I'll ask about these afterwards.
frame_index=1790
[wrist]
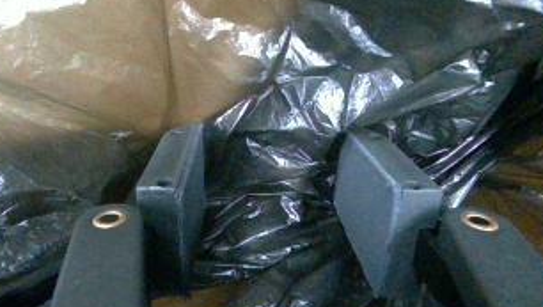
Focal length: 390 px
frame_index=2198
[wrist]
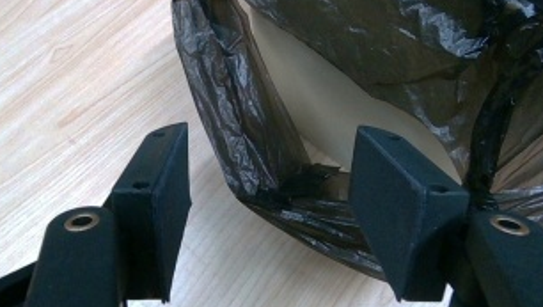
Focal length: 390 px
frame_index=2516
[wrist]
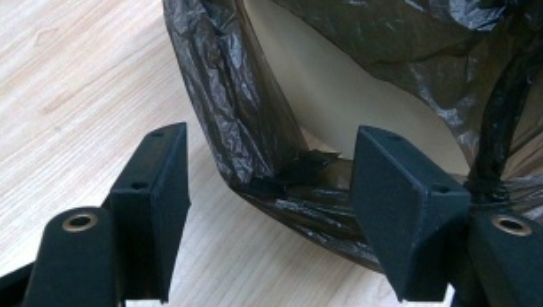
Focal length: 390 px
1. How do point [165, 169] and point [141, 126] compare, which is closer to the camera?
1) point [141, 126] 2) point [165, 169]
2
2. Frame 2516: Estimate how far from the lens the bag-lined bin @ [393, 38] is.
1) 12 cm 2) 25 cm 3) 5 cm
1
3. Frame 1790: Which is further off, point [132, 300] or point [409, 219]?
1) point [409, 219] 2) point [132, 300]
1
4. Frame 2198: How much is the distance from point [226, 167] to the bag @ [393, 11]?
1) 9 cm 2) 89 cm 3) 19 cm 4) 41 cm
1
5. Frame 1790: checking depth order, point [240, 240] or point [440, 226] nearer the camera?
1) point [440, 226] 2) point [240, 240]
1
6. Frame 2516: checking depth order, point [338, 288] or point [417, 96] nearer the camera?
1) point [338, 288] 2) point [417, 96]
2
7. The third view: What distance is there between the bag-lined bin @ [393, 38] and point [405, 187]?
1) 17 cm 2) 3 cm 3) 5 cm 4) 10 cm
3
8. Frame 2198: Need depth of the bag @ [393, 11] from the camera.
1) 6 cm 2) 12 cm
2
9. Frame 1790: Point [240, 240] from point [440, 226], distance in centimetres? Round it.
5 cm
